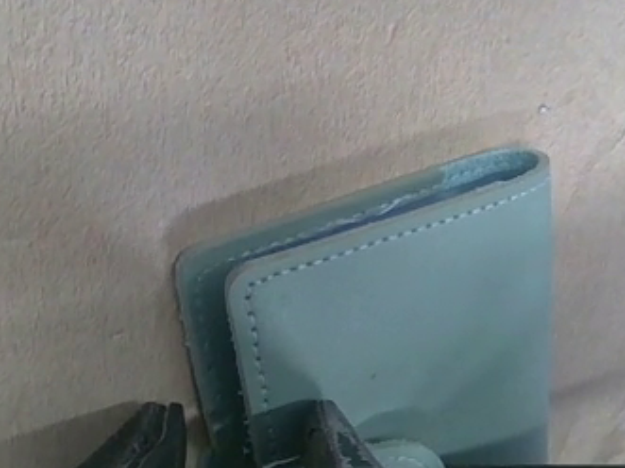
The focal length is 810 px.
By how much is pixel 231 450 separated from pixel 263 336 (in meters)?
0.027

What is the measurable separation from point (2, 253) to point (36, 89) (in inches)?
1.02

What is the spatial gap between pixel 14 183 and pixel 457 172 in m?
0.087

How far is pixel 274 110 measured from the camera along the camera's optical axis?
5.64 inches

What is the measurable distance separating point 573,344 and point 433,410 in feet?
0.202

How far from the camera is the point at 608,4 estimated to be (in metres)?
0.178

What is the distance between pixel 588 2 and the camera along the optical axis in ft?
0.572

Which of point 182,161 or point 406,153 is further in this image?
point 406,153

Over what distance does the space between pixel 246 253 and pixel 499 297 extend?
53 millimetres

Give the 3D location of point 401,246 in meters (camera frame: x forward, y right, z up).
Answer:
(0.149, 0.016, -0.002)

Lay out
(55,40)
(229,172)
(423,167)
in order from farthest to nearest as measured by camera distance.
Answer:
(423,167) > (229,172) > (55,40)

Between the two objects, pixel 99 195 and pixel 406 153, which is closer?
pixel 99 195

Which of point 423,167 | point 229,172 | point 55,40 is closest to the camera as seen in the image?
point 55,40

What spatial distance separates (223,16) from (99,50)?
0.070 ft

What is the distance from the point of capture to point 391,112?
0.513 ft

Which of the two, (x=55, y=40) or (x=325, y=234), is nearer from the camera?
(x=55, y=40)

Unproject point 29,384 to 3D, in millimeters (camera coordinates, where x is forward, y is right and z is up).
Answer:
(134, -48, -25)

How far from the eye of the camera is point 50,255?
130 millimetres

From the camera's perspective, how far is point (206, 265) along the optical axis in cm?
14.3

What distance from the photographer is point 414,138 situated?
161 mm

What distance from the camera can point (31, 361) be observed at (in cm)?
13.3

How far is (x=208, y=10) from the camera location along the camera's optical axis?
0.132 m

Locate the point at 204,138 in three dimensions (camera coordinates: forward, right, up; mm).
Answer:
(138, -18, 16)
